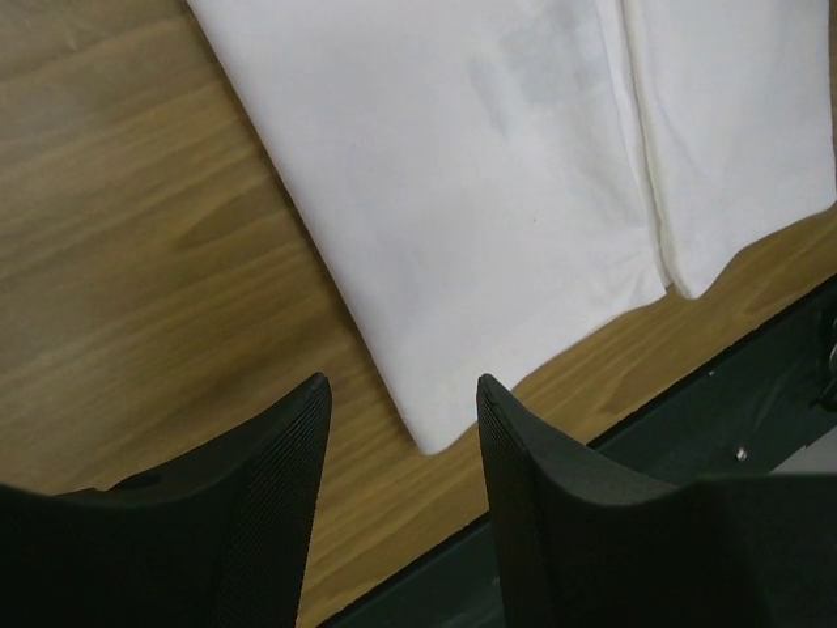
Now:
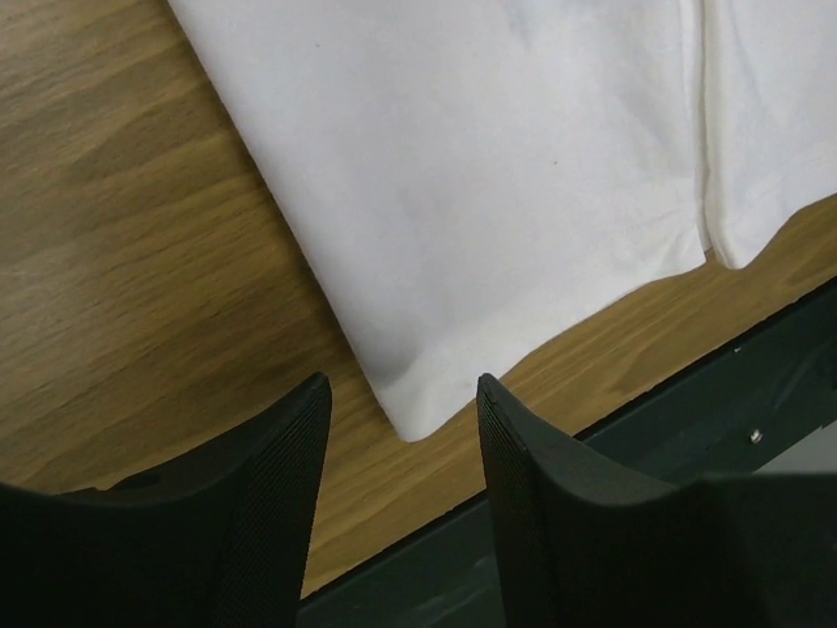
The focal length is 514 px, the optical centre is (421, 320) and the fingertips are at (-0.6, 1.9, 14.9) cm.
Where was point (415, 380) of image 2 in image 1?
[431, 398]
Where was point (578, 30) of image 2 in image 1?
[543, 123]
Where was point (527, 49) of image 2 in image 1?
[505, 138]
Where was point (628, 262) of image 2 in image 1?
[602, 296]
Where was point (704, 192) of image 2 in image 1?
[659, 238]
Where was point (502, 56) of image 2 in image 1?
[487, 145]
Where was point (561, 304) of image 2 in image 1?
[549, 333]
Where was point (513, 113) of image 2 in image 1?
[498, 184]
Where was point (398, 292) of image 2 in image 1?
[416, 325]
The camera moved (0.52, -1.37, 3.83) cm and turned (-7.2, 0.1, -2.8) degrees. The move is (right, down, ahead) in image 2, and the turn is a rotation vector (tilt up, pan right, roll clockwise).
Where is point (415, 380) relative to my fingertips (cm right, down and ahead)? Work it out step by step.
Match in image 1: (431, 398)
Lens distortion: small
Without the rotation = (431, 398) rotated by (7.2, -0.1, 2.8) degrees = (428, 333)
Shift in y = 333 − 380 = -47 px
Pixels from centre = 333 − 320 = 13 px
Depth = (focal length × move down − pixels from centre × move ahead) ÷ shift = (514 × (-1.37) − 13 × 3.83) ÷ (-47) = (-704.18 − 49.79) ÷ (-47) = -753.97 ÷ (-47) = 16.0 cm
Right of the camera = (x − centre x) × depth ÷ focal length = (415 − 421) × 16.0 ÷ 514 = -0.2 cm
Down from the camera = (y − centre y) × depth ÷ focal length = (380 − 320) × 16.0 ÷ 514 = 1.9 cm
Offset = (right, down, depth) − fingertips = (-0.2, 1.9, 16.0) − (-0.6, 1.9, 14.9) = (0.4, 0.0, 1.1) cm
Between the fingers? maybe
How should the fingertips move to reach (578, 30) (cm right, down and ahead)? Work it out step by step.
Match in image 1: (543, 123)
Lens distortion: small, but the parallax is too slight for a reliable depth
Depth by eye ≈ 13.6 cm
Right of the camera = (x − centre x) × depth ÷ focal length = (578 − 421) × 13.6 ÷ 514 = 4.2 cm
Down from the camera = (y − centre y) × depth ÷ focal length = (30 − 320) × 13.6 ÷ 514 = -7.7 cm
Offset = (right, down, depth) − fingertips = (4.2, -7.7, 13.6) − (-0.6, 1.9, 14.9) = (4.8, -9.6, -1.3) cm
Between the fingers? no
